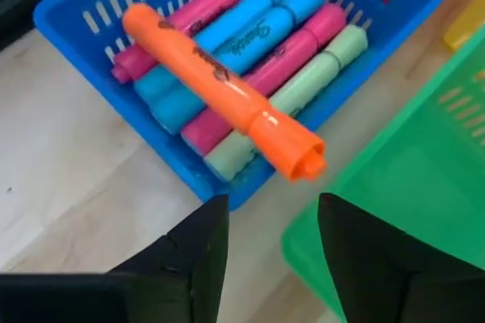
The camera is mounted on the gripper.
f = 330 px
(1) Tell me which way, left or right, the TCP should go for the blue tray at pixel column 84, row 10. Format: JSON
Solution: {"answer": "left"}
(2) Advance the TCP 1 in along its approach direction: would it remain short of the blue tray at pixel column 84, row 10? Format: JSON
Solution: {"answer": true}
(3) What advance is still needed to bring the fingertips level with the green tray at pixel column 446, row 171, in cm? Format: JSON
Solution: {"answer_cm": 8.2}
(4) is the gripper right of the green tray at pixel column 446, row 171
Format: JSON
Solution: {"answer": false}
